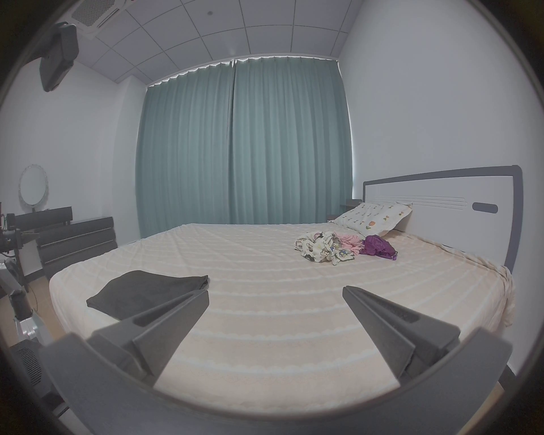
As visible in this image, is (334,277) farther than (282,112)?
No

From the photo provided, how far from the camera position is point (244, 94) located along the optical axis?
5.394ft

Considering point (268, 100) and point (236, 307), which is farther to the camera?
point (268, 100)

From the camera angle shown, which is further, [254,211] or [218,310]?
[254,211]

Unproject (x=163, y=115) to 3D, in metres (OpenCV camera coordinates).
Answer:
(-1.719, -1.609, 1.699)

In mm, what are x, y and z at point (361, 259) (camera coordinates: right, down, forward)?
(415, 191, 599)

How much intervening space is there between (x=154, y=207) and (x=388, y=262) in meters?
2.758

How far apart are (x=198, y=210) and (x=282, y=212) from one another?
45.25 inches

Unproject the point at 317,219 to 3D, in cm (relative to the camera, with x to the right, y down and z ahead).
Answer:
(60.2, 2.3, 187.9)

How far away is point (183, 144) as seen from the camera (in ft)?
5.816

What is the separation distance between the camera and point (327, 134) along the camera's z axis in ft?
5.597

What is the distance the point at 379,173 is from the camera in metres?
1.195

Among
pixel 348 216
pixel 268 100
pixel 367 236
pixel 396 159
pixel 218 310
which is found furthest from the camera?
pixel 268 100

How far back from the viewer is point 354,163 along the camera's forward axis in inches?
66.33

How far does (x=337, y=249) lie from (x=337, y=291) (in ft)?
0.944

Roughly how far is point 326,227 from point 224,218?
4.196ft

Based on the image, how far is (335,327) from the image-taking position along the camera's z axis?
0.265 meters

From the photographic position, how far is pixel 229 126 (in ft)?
5.656

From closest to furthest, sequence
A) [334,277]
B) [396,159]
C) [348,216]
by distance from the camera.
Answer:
[334,277], [396,159], [348,216]

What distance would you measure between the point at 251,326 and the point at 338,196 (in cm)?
187.9

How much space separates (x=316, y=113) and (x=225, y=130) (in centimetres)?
122.9

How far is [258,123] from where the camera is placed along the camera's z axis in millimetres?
1712

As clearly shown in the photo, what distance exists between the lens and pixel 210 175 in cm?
183.1
